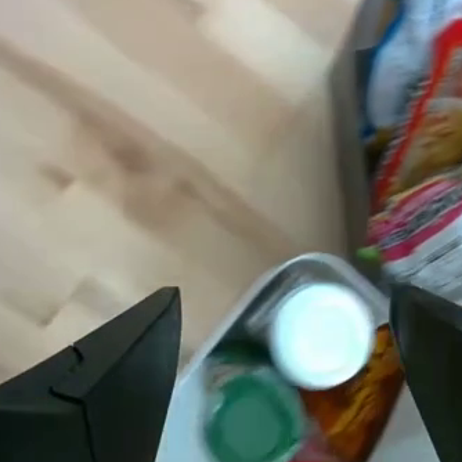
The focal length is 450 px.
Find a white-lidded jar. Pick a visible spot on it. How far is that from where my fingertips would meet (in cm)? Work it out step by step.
Where the fingertips would meet: at (297, 311), depth ≈ 10.9 cm
White-lidded jar: at (321, 325), depth ≈ 19.8 cm
Ahead = object depth - fingertip depth = 19.8 - 10.9 = 8.9 cm
Right of the fingertips ≈ 1.9 cm
Down from the fingertips ≈ 2.2 cm
Straight-line distance = sqrt(ahead^2 + right^2 + down^2) = sqrt(8.9^2 + 1.9^2 + 2.2^2) = 9.4 cm
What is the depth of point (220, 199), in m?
0.305
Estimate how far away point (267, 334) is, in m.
0.209
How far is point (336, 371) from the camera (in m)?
0.197
